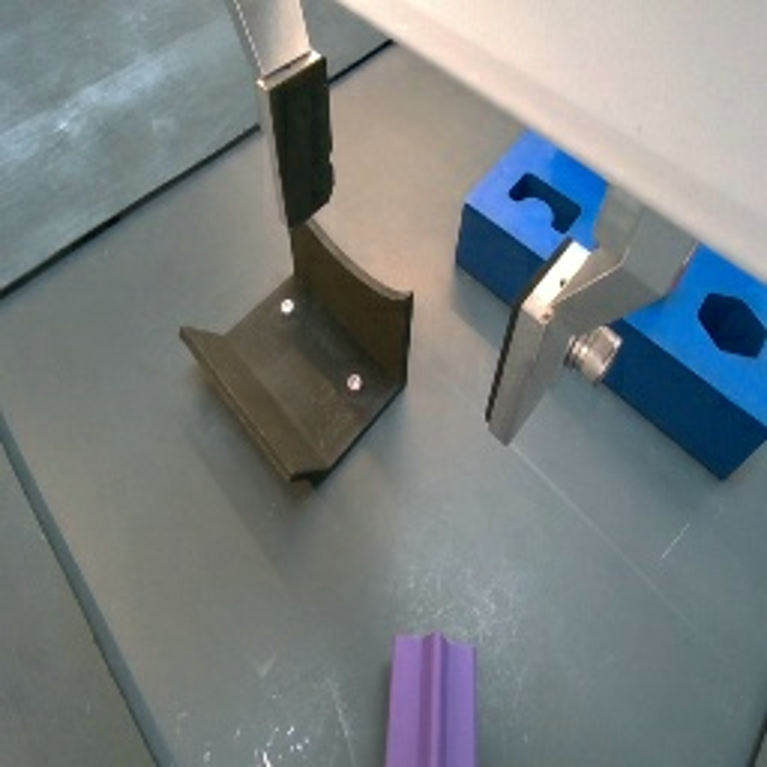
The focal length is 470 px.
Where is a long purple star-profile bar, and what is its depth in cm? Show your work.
Pixel: (432, 696)
Opposite edges: (390, 699), (474, 699)
Size in the image = 474 − 390 = 84 px
True size ≈ 4.2 cm
Depth = focal length × true size ÷ size in the image = 470 × 4.2 ÷ 84 = 23.5 cm
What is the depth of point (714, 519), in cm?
30.1
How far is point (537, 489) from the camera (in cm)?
31.0
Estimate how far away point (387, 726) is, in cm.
25.0
